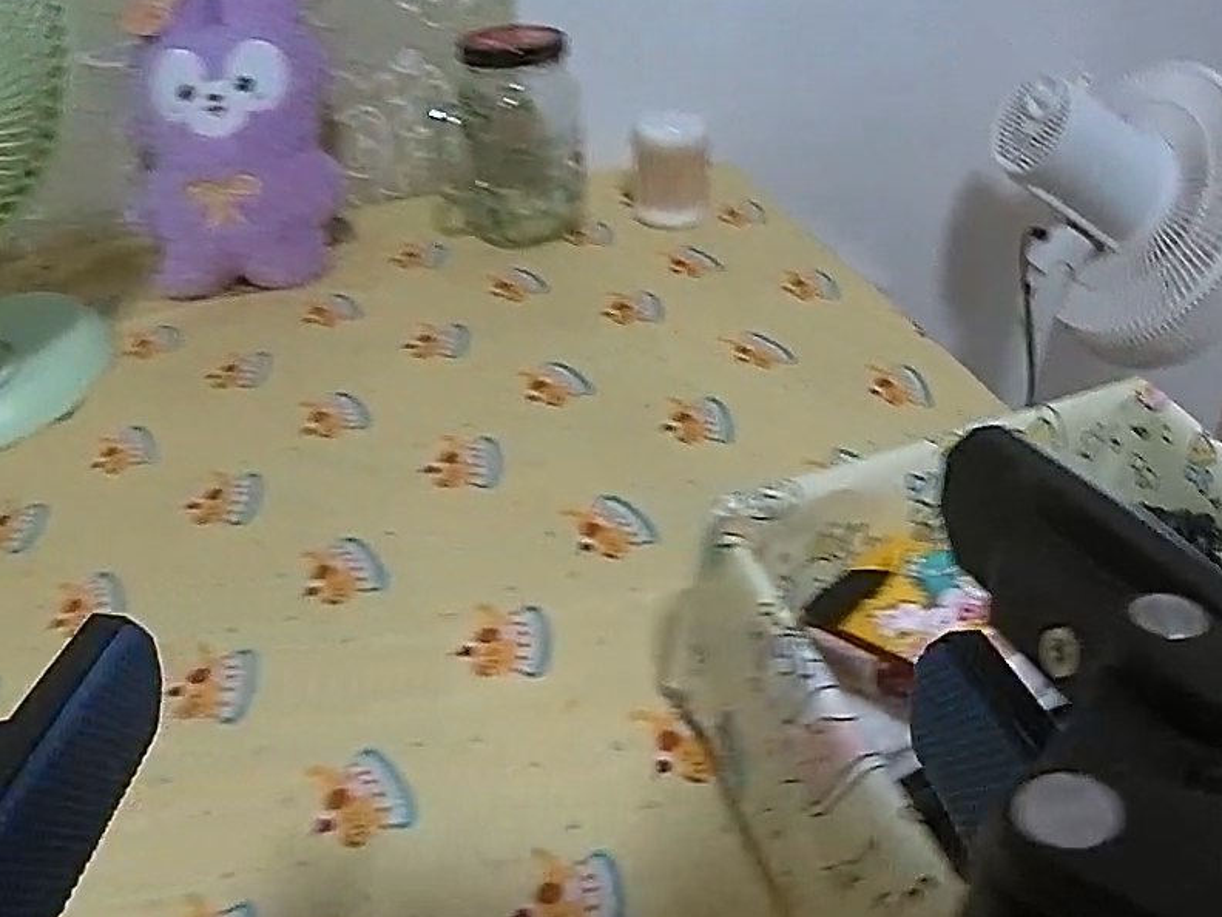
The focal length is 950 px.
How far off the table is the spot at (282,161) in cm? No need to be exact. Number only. 8
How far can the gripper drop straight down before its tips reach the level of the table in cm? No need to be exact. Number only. 19
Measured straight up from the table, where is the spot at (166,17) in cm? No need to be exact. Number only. 18
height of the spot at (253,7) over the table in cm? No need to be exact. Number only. 18
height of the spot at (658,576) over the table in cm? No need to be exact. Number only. 0
